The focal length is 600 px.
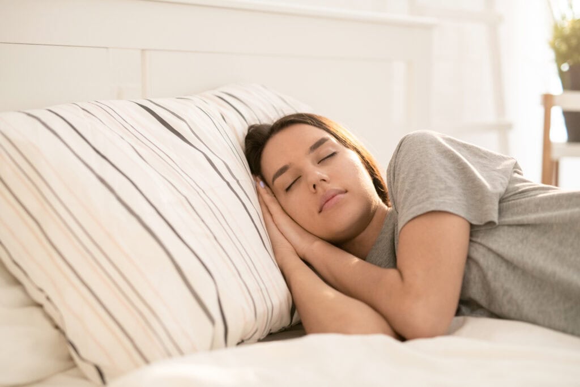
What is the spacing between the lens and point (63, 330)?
88 cm

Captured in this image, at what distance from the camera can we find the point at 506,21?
3.19 meters

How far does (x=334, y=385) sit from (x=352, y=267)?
0.42 metres

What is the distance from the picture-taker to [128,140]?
1.03 metres

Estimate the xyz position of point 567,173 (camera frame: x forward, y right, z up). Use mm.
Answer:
(3785, 1763, 126)

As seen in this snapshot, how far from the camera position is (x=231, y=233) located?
3.44 feet

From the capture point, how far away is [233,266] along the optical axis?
0.99 meters

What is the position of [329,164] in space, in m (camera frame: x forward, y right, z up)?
(1.25, 0.08, 0.06)

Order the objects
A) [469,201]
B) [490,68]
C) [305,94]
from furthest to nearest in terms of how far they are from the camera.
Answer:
[490,68] > [305,94] > [469,201]

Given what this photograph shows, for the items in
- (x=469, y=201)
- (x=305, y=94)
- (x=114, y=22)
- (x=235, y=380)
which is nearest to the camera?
(x=235, y=380)

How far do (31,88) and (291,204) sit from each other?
60 centimetres

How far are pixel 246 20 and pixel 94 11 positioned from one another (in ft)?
1.43

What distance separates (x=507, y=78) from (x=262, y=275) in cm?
259

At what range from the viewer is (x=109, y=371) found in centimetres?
85

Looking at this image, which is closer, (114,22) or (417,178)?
(417,178)

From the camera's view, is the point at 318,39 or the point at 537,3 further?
the point at 537,3

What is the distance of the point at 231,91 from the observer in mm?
1455

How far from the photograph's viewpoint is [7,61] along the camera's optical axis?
1.21 m

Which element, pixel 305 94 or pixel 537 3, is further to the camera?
pixel 537 3

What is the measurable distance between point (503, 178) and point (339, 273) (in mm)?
362

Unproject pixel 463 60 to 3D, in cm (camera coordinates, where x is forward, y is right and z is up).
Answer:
(290, 85, 65)

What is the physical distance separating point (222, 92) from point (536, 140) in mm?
2594

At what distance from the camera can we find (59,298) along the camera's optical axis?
2.84ft
